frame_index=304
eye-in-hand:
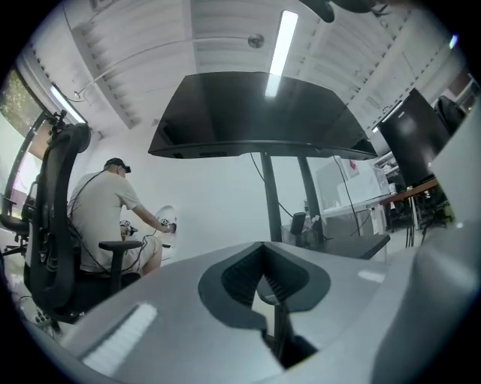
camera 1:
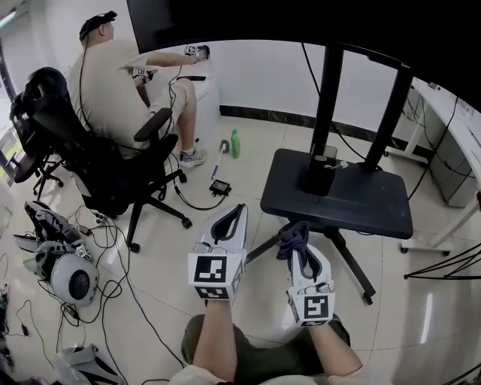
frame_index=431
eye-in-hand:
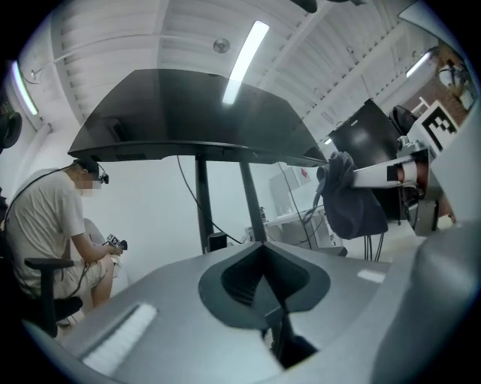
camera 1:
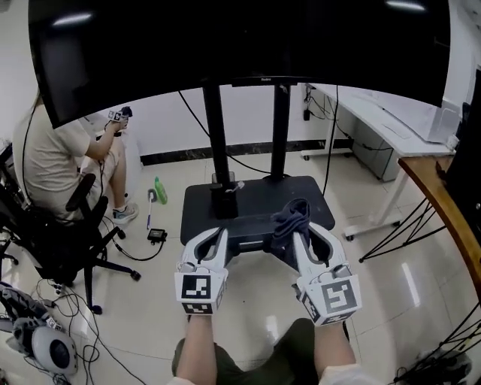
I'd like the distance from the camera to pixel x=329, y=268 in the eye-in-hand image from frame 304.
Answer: Around 4.9 centimeters.
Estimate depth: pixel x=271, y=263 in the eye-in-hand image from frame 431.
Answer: Around 8.0 centimeters.
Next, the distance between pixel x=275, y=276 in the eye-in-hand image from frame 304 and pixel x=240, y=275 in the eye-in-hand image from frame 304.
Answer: Around 3.3 centimeters.
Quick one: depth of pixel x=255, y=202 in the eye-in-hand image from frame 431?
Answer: Around 39.7 centimeters.
